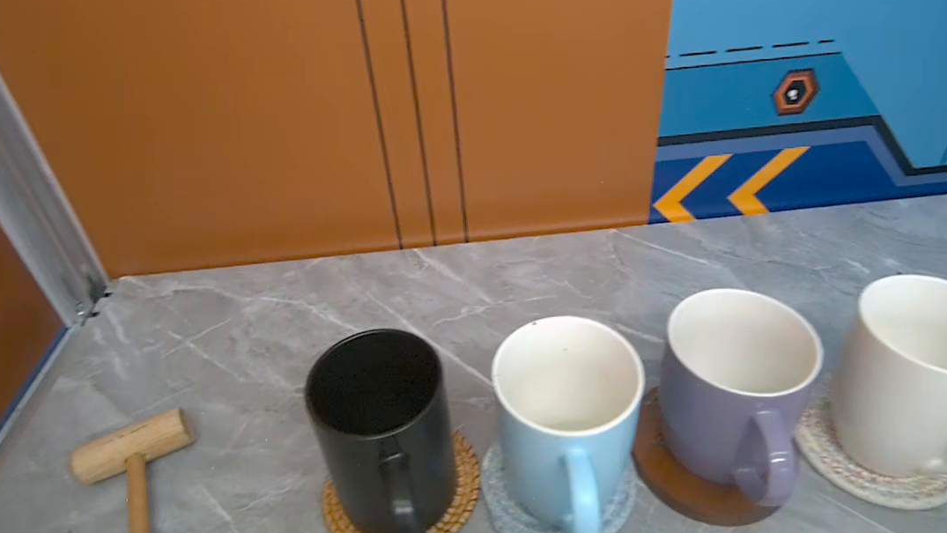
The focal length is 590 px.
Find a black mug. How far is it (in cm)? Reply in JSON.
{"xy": [373, 382], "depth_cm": 39.3}
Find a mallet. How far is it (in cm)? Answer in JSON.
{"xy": [121, 452], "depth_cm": 42.0}
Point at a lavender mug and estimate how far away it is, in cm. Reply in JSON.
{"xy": [743, 350], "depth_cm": 39.8}
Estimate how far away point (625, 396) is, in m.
0.34
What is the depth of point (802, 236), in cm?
59.4
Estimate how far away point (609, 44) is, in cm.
54.7
